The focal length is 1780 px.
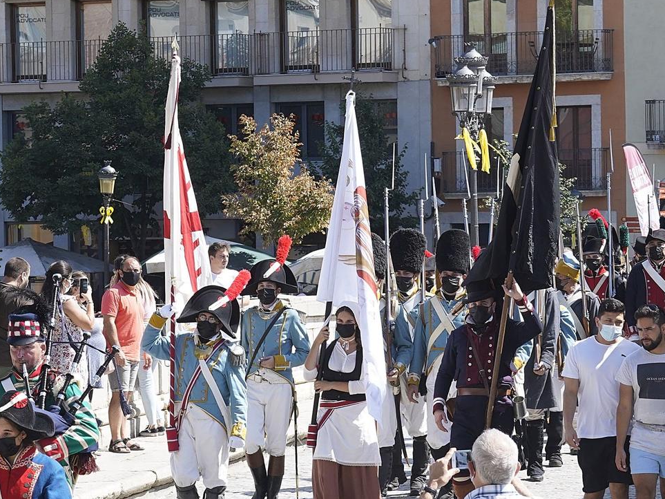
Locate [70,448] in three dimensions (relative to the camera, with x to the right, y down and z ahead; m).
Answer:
(-1.46, 1.10, 9.83)

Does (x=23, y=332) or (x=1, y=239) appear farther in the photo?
(x=1, y=239)

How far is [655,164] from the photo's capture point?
4384 centimetres

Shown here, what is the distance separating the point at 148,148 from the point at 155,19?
4713mm

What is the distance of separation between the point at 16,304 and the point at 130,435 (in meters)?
4.55

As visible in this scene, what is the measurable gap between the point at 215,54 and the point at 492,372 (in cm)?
3517

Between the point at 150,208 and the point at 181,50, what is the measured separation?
463 cm

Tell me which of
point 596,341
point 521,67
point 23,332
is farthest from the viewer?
point 521,67

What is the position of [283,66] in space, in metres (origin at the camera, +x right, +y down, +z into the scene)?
(-1.25, -4.65, 45.61)

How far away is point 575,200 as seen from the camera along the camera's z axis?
3075 cm

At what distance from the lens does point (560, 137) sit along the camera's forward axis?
44262 millimetres

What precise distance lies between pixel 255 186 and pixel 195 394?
30.2 m

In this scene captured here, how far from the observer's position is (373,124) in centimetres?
4418

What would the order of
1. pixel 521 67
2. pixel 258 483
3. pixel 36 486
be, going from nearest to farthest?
pixel 36 486 < pixel 258 483 < pixel 521 67

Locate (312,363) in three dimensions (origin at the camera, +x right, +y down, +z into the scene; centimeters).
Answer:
(-15, 84, 1309)

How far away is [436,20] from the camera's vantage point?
45.1 m

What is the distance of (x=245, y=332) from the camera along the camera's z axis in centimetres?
1395

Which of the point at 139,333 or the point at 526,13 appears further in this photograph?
the point at 526,13

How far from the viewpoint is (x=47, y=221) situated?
149 ft

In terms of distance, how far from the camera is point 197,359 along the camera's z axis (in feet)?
40.8

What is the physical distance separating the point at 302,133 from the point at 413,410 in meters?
30.8

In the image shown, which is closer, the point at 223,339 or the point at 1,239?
the point at 223,339

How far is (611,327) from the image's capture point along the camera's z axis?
39.4 feet
